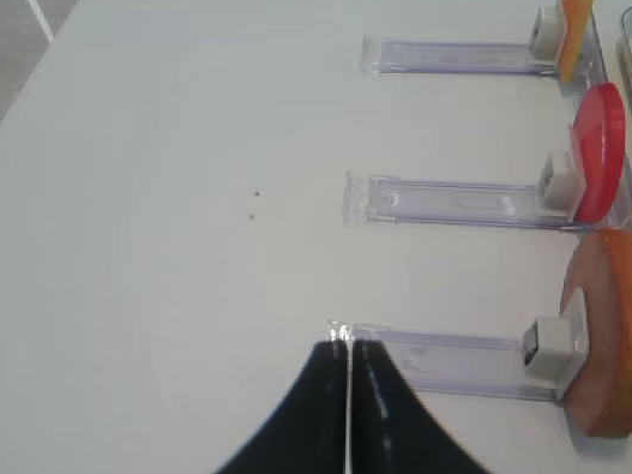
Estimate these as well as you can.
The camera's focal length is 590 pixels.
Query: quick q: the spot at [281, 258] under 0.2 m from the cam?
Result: no
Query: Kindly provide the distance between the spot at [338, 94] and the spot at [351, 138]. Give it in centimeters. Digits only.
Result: 4.5
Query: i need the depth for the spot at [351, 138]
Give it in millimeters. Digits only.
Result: 407
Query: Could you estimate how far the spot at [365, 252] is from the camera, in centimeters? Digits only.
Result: 35.5
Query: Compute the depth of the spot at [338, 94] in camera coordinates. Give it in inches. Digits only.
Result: 17.0
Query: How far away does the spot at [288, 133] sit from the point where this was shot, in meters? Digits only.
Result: 0.411
